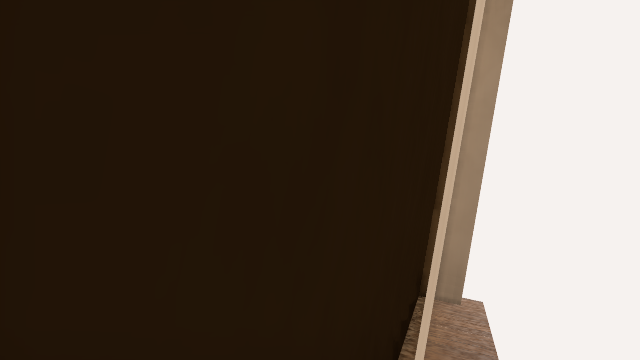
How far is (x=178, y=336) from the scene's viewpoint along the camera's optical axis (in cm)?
28.3

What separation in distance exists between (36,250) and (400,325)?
239.1cm

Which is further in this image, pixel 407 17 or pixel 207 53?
pixel 407 17

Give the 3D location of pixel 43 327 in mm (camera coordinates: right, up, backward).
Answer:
(-98, -52, -183)

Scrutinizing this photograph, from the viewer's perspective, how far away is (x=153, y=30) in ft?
0.707

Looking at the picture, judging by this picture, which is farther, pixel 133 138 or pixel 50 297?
pixel 133 138

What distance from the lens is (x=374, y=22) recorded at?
2.154 ft

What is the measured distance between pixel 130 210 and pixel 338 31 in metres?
0.332

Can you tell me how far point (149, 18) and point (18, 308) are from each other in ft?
0.393

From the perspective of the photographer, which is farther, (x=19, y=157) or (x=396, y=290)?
(x=396, y=290)

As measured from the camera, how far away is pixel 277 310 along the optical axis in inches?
17.94

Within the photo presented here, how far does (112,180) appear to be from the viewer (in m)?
0.206

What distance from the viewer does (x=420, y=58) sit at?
50.31 inches

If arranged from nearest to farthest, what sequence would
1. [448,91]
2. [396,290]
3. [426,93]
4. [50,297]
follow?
1. [50,297]
2. [426,93]
3. [396,290]
4. [448,91]

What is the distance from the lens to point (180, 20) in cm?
23.4

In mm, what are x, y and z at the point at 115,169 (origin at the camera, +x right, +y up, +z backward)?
(-82, 4, -207)

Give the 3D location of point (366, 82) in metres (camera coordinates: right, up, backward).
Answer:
(0.060, 0.127, -0.671)

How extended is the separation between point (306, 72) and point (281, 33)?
0.231 ft

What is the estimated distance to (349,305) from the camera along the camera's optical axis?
844mm

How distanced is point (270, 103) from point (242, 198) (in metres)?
0.070

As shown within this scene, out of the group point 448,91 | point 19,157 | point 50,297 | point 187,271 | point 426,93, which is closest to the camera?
point 19,157

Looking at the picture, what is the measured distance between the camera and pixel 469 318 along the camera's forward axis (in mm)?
3905

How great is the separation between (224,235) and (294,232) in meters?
0.152
